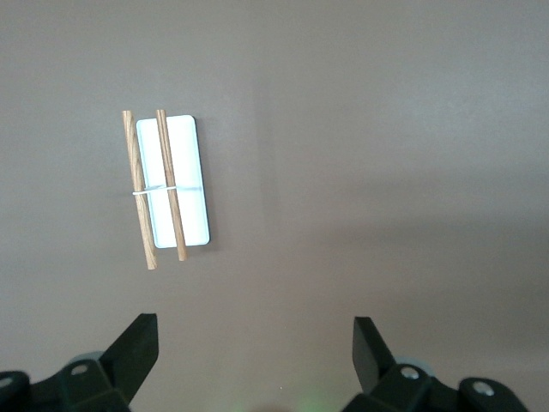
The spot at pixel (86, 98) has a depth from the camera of 60.2 centimeters.
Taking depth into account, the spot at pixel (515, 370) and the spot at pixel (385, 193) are 46.6 centimeters apart.
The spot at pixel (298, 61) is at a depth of 58.5 centimeters.
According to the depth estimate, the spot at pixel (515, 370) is 68.1 centimeters from the camera.
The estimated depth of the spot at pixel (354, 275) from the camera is 65.2 centimeters.
